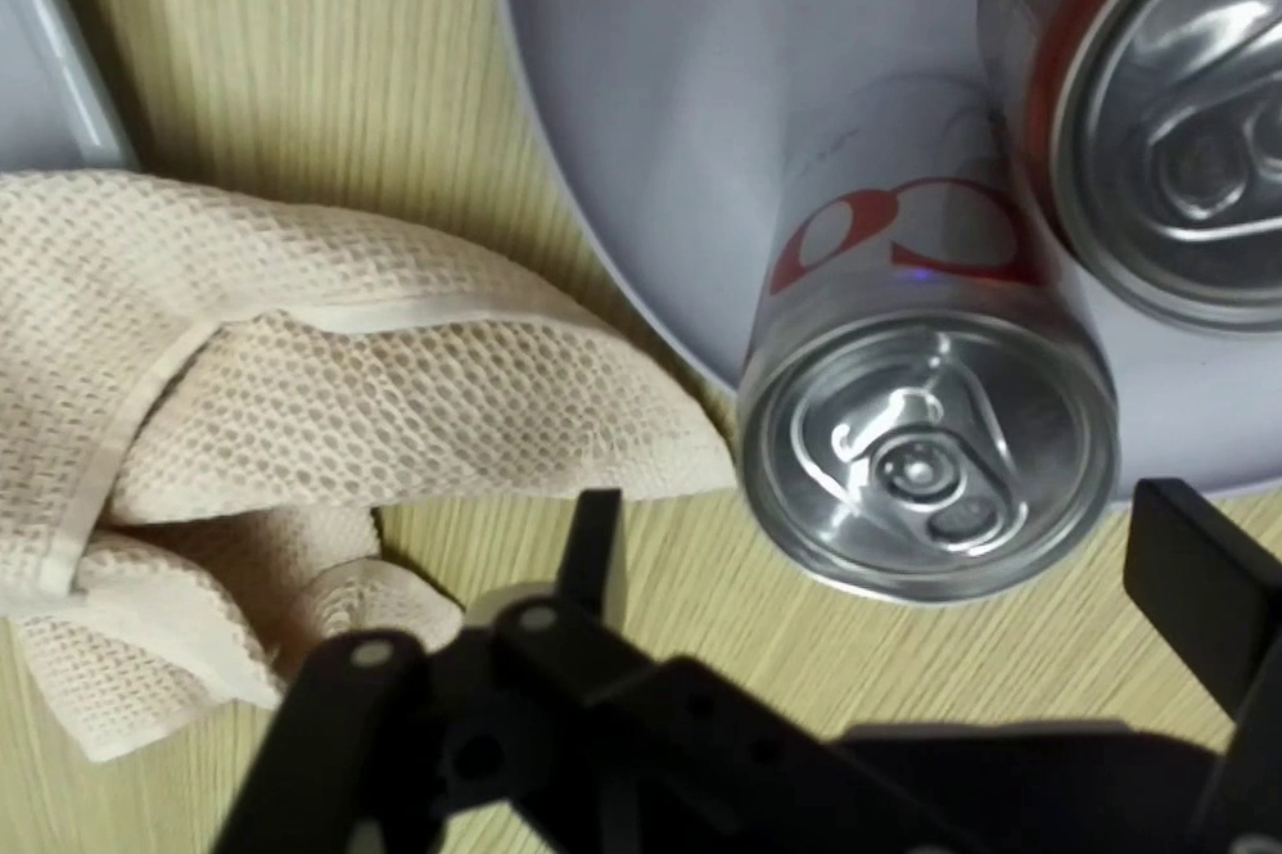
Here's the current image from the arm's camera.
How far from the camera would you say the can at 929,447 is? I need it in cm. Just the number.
13.3

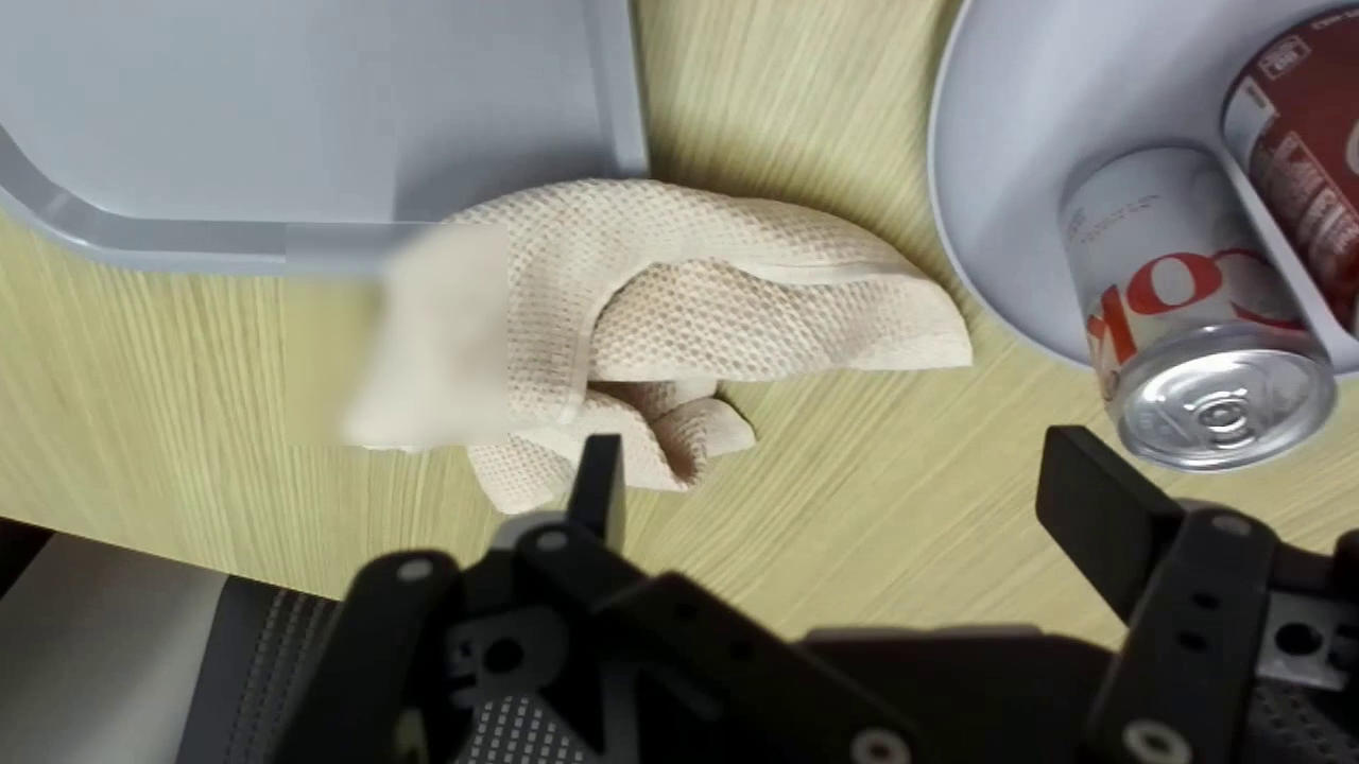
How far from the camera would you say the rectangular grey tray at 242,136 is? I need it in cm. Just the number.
32.4

